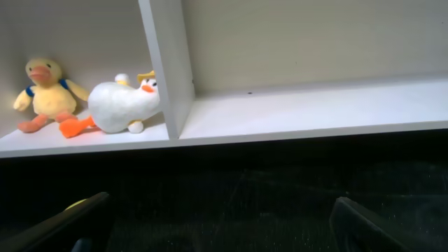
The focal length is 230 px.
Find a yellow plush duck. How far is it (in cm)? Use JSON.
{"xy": [53, 101], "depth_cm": 39.6}
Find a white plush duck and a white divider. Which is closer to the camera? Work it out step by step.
White plush duck: pixel (123, 105), depth ≈ 32.3 cm
White divider: pixel (162, 15), depth ≈ 28.9 cm
Compare the depths: 28.9 < 32.3
Closer: white divider
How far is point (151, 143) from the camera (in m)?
0.32
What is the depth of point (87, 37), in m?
0.42
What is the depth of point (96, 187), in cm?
38.4
